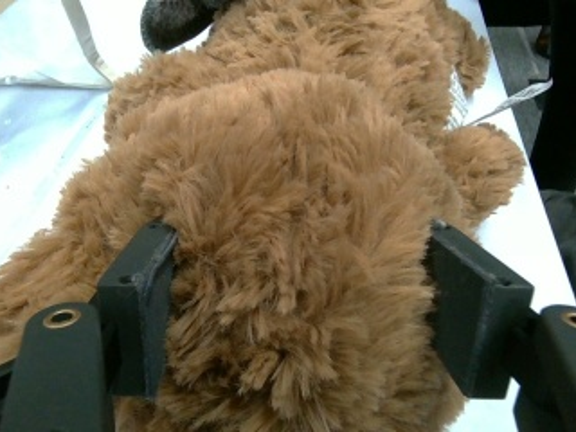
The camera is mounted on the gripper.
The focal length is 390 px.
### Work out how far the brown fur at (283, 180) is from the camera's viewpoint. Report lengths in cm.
9.0 cm

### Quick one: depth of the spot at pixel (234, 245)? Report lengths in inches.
3.4 in

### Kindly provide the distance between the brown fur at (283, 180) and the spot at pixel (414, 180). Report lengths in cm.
3.2 cm

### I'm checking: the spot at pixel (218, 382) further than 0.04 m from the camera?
yes

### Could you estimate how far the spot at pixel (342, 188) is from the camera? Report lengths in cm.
8.9 cm

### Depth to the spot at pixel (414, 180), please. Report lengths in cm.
9.5 cm

